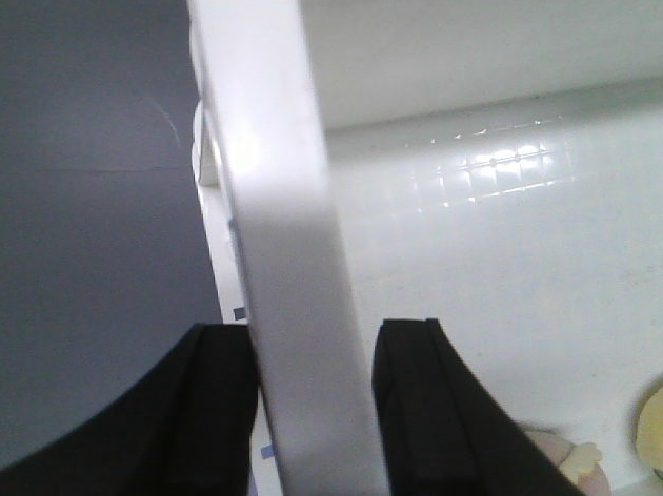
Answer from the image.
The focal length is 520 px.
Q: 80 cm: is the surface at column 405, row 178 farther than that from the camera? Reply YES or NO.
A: NO
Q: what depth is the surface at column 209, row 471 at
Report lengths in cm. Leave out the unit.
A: 7.3
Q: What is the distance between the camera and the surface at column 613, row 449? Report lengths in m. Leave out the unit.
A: 0.354
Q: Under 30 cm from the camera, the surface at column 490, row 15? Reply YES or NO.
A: YES
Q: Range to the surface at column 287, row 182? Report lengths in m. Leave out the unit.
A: 0.083
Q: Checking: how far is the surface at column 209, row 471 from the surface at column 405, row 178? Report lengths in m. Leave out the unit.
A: 0.264
